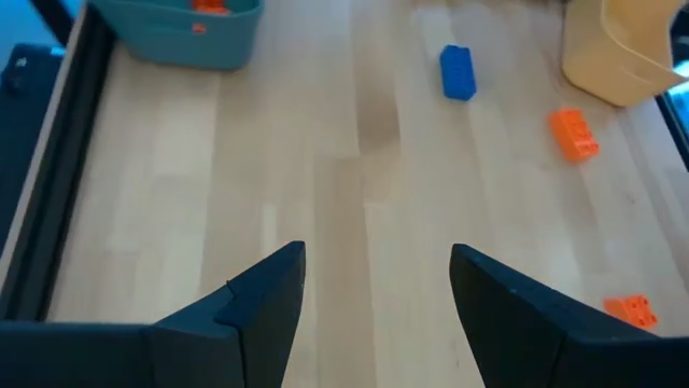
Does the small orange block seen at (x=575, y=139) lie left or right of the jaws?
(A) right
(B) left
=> A
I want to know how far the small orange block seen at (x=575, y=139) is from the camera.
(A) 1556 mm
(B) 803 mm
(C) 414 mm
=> C
